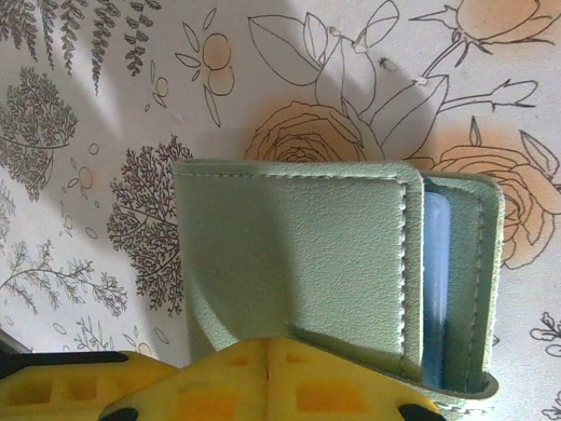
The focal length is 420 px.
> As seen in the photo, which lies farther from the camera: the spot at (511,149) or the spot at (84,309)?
The spot at (84,309)
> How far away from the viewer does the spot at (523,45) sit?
Approximately 3.1 inches
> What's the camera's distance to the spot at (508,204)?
Approximately 3.3 inches
